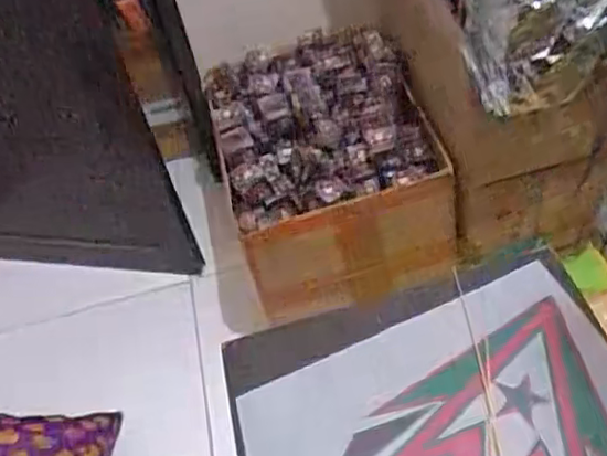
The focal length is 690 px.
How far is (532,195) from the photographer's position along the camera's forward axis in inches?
55.83

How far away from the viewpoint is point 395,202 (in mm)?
1318

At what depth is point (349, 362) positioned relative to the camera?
0.768 metres

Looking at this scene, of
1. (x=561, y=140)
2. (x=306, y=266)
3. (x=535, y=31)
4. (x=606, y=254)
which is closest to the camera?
(x=535, y=31)

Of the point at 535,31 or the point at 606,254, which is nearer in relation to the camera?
the point at 535,31

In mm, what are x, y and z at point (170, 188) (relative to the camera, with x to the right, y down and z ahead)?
(-365, -113, 1995)

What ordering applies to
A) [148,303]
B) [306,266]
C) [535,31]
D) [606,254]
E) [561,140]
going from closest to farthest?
[535,31], [561,140], [306,266], [606,254], [148,303]

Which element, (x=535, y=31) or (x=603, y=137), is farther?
(x=603, y=137)

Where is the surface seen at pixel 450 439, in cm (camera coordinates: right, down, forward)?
(14.3, 20.4, 67.2)

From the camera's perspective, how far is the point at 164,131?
2.156 m

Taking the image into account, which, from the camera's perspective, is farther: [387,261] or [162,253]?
[162,253]

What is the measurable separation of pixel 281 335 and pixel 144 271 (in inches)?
48.62

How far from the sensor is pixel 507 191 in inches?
54.78

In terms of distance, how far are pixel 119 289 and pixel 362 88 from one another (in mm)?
913

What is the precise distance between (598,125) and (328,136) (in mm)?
539

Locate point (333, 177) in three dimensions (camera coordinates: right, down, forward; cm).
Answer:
(6.3, -10.4, 141.0)

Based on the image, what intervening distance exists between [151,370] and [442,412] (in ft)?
4.705

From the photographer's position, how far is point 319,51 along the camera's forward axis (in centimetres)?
156.8

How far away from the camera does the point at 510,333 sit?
0.740 m

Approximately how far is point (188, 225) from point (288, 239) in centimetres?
66.0

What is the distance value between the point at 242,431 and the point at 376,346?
165mm

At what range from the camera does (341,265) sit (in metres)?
1.415

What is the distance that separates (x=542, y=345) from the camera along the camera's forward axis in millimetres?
722
